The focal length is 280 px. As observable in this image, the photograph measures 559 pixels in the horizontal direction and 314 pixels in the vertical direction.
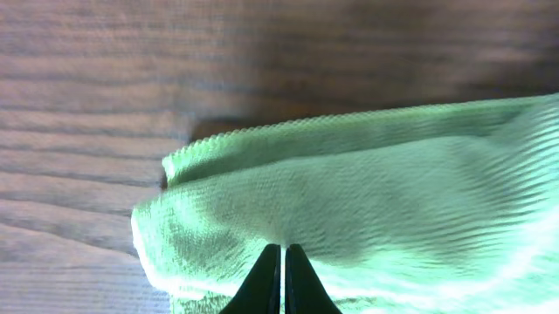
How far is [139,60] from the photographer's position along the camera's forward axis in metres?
0.11

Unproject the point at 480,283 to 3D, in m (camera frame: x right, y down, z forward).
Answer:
(0.070, 0.044, 0.099)

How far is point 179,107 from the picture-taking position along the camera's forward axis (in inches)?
4.56

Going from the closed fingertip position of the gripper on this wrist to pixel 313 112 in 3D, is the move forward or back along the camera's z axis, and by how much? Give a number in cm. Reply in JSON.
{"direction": "forward", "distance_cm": 1.8}

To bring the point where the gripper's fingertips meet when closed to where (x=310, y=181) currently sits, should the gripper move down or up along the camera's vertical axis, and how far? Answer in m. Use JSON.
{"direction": "up", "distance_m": 0.025}

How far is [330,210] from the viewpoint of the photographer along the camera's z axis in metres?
0.10

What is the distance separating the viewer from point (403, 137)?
10.5cm

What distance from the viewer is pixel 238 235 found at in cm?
10.1

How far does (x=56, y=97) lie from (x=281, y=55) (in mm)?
96

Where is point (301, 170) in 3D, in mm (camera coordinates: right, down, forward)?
(7, 5, 100)

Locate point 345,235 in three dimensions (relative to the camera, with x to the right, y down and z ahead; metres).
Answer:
(0.022, 0.027, 0.097)

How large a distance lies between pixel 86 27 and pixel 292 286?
0.407 ft

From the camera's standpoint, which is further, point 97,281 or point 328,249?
point 97,281

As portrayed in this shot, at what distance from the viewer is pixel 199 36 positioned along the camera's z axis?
0.11 meters

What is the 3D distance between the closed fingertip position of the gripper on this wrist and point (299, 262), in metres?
0.02

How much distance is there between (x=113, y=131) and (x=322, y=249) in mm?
98

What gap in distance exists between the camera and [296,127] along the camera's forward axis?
0.11 metres

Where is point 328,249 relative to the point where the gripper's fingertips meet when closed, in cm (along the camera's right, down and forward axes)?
(1.7, -0.2, 0.2)

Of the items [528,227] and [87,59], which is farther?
[87,59]

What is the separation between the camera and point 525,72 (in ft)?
0.34

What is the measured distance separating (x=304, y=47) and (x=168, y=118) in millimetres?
62

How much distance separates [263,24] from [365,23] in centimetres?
3.8

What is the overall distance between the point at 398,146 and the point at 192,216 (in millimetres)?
79

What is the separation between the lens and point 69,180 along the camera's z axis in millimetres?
125

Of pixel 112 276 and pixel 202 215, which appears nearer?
pixel 202 215
